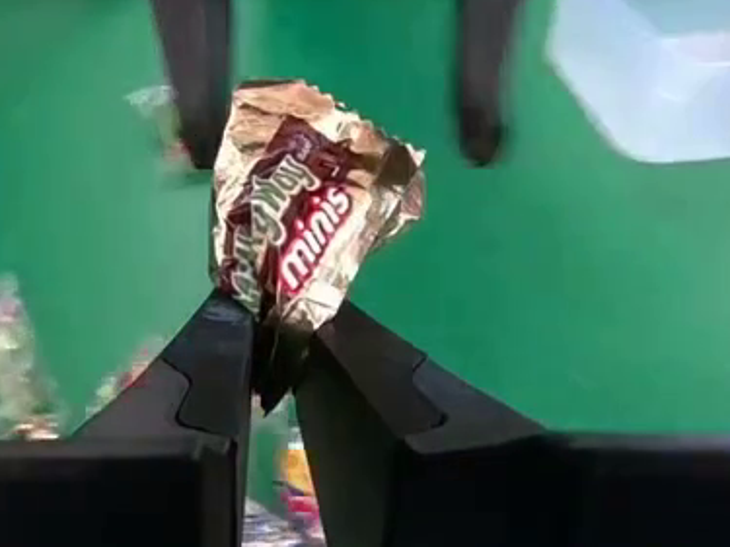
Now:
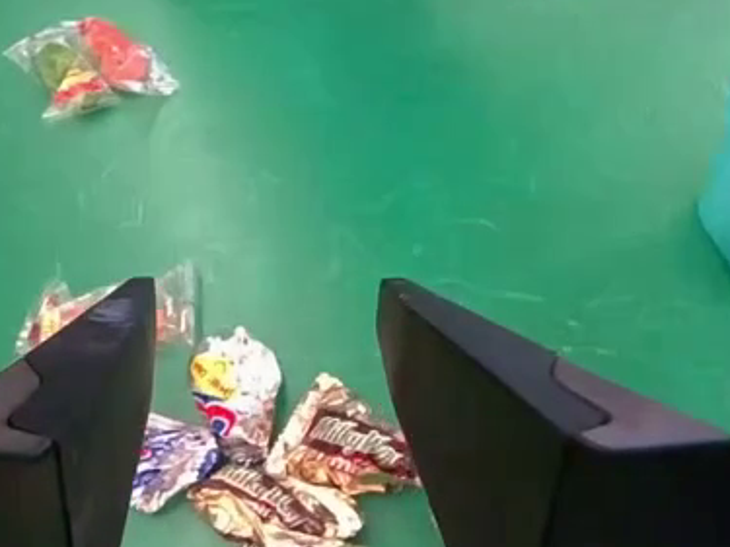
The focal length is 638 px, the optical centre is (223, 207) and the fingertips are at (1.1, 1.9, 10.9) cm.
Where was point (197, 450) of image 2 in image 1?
[279, 543]
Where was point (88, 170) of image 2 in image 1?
[192, 230]
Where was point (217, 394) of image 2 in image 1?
[304, 488]
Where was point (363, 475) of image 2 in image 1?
out of view
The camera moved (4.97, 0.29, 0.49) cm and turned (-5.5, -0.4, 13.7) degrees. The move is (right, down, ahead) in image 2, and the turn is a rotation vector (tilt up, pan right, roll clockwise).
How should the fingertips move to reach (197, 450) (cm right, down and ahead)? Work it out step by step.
Match in image 1: (279, 543)
Lens distortion: small
With the camera's turn undone = (279, 543) rotated by (5.5, 0.4, -13.7) degrees = (349, 447)
Parallax in x = 349 − 197 = 152 px
Pixels from centre = 349 − 223 = 126 px
Depth = (focal length × move right − pixels from centre × move ahead) / parallax = (638 × 4.97 − 126 × 0.49) / 152 = (3170.86 − 61.74) / 152 = 3109.12 / 152 = 20.5 cm
Right of the camera = (x − centre x) × depth / focal length = (197 − 223) × 20.5 / 638 = -0.8 cm
Down from the camera = (y − centre y) × depth / focal length = (450 − 207) × 20.5 / 638 = 7.8 cm
Offset = (right, down, depth) − fingertips = (-0.8, 7.8, 20.5) − (1.1, 1.9, 10.9) = (-1.9, 5.9, 9.6) cm
Is that point where the fingertips would close? no
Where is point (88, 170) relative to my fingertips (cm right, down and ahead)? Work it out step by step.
Match in image 1: (192, 230)
Lens distortion: small
With the camera's turn undone = (192, 230) rotated by (5.5, 0.4, -13.7) degrees = (195, 175)
Parallax in x = 195 − 88 = 107 px
Pixels from centre = 195 − 223 = -28 px
Depth = (focal length × move right − pixels from centre × move ahead) / parallax = (638 × 4.97 − (-28) × 0.49) / 107 = (3170.86 − (-13.72)) / 107 = 3184.58 / 107 = 29.8 cm
Right of the camera = (x − centre x) × depth / focal length = (88 − 223) × 29.8 / 638 = -6.3 cm
Down from the camera = (y − centre y) × depth / focal length = (170 − 207) × 29.8 / 638 = -1.7 cm
Offset = (right, down, depth) − fingertips = (-6.3, -1.7, 29.8) − (1.1, 1.9, 10.9) = (-7.4, -3.6, 18.9) cm
Is that point where the fingertips would close? no
